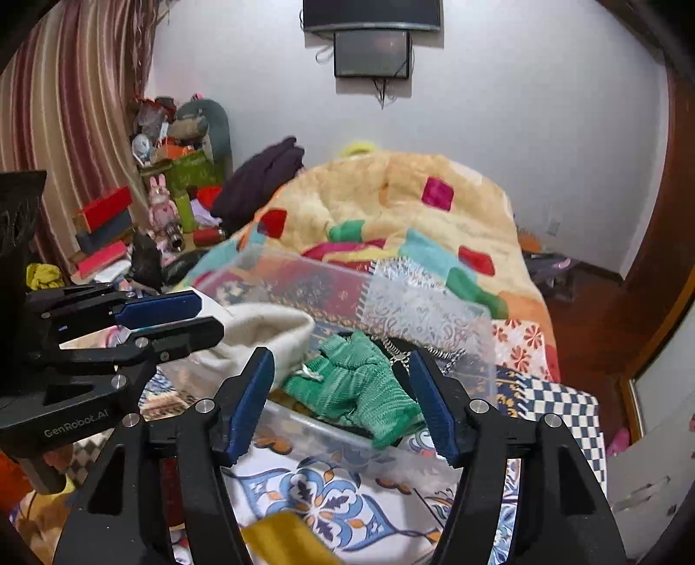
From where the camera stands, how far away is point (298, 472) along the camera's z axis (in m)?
0.170

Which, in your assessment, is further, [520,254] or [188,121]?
[188,121]

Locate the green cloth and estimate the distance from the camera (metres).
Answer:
(361, 386), 0.163 metres

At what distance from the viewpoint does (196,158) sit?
138.4cm

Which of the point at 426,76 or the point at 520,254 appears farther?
the point at 426,76

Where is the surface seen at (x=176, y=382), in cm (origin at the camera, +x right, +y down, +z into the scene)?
(-14.9, 8.5, 20.2)

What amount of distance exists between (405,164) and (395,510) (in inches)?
30.40

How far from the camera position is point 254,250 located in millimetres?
283

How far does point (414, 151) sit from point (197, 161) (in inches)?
52.23

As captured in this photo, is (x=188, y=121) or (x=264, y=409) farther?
(x=188, y=121)

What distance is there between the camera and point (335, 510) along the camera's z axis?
0.477 ft

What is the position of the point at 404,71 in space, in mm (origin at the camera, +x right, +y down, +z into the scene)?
(327, -1102, 1007)

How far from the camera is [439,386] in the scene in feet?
0.288

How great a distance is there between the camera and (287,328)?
0.609ft

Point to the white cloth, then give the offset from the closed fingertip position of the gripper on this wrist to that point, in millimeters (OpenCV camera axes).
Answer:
(269, 334), offset (-50, -5, 54)

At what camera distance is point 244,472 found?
0.536ft

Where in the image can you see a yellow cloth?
(282, 539)

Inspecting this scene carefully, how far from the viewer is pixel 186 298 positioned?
153 mm

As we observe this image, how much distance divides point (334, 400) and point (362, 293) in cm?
13.7

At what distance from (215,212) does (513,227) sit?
97.0cm
